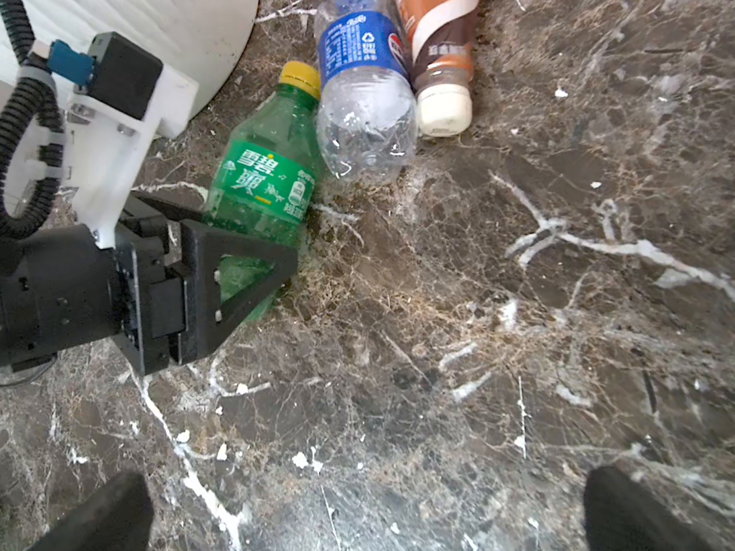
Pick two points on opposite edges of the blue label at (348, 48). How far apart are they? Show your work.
Physical size ≈ 5.1 cm
Edges: (319, 51), (401, 43)
Size in the image = √((401 − 319)² + (51 − 43)²) = 82 px
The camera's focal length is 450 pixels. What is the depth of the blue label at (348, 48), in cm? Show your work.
Depth = focal length × physical size ÷ size in the image = 450 × 5.1 ÷ 82 = 28.0 cm
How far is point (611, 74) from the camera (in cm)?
24.6
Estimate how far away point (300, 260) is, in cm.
31.2
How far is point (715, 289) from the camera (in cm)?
19.8
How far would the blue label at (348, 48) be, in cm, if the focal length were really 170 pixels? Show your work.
Depth = focal length × physical size ÷ size in the image = 170 × 5.1 ÷ 82 = 10.6 cm
